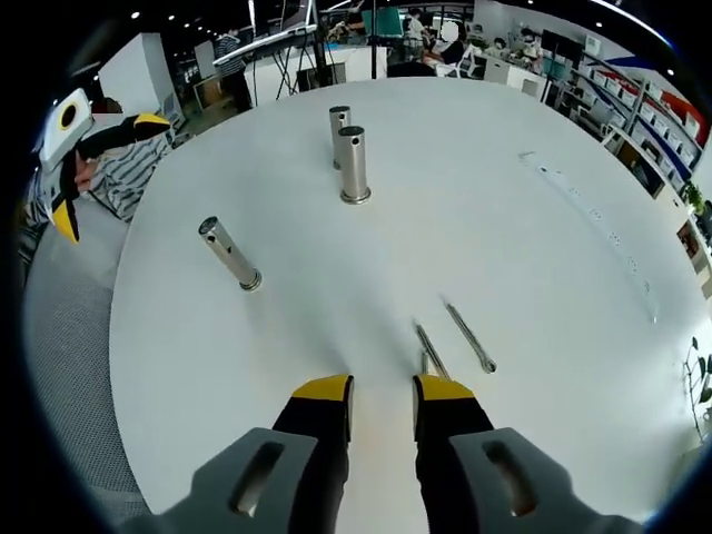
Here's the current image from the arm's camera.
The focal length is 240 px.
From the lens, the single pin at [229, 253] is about 12 cm away.
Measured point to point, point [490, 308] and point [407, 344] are 6 cm apart.
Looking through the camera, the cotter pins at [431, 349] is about 13 cm away.
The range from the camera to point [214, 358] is 13 cm.
